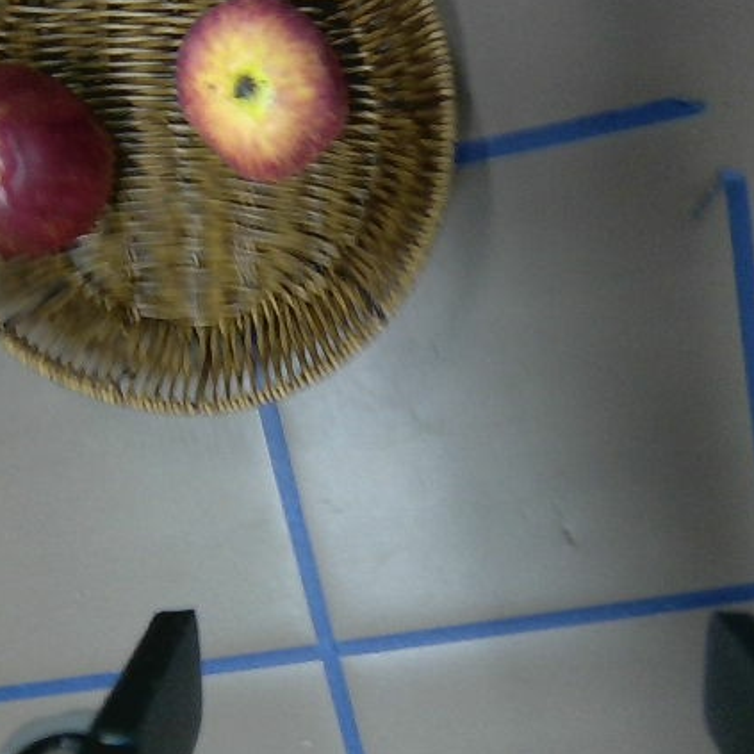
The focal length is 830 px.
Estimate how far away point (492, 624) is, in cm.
45.2
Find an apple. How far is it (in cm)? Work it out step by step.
Pixel: (261, 81)
Edges: (196, 20), (325, 149)
Span in pixels = √((325 − 196)² + (149 − 20)²) = 182 px
Actual span ≈ 7.0 cm
Depth = focal length × actual span ÷ span in pixels = 830 × 7.0 ÷ 182 = 31.9 cm
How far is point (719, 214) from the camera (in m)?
0.386
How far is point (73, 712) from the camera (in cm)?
48.7
